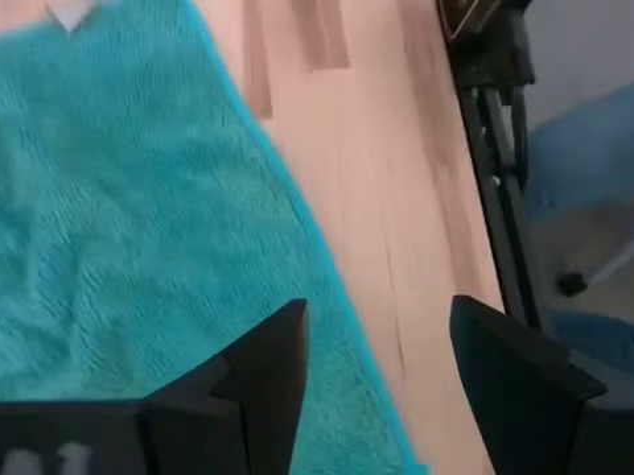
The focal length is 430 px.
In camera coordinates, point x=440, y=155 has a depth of 22.6 centimetres.
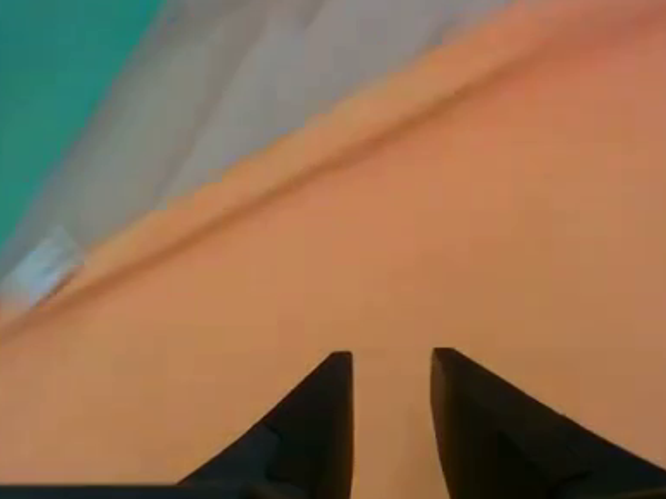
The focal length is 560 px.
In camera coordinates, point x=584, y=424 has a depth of 13.5 centimetres.
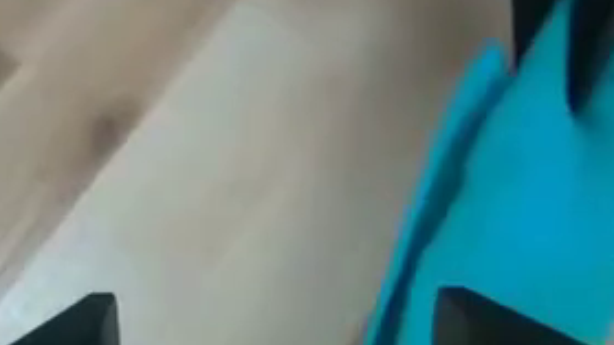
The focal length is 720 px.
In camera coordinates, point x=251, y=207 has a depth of 21.3 centimetres.
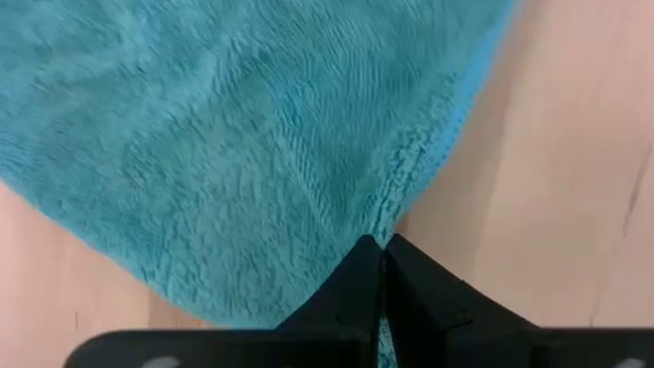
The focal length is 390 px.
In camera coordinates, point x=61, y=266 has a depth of 18.4 centimetres.
